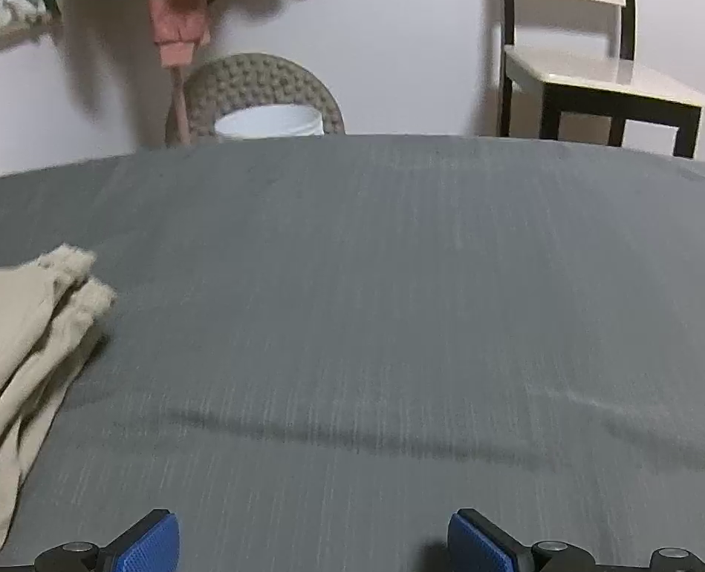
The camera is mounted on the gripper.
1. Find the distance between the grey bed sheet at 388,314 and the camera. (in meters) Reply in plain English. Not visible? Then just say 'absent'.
0.241 metres or so.
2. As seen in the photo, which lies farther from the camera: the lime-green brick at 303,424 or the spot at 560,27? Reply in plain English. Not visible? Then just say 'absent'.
absent
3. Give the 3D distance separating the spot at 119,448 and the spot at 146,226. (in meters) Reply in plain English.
Straight line: 0.175 metres.
